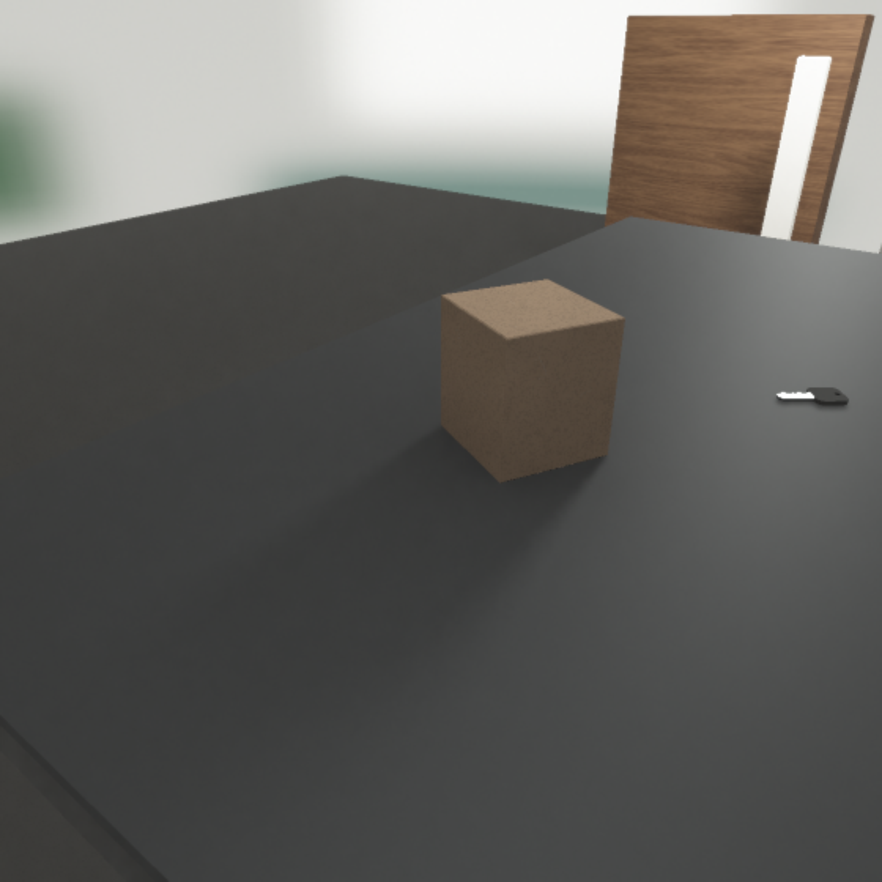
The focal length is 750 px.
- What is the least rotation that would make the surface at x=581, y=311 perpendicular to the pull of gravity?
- 0 deg
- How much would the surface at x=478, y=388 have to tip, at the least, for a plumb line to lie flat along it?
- 0 deg
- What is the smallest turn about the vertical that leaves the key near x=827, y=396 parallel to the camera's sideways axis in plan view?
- 2 deg
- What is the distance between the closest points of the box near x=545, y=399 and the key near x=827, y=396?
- 16.1 cm
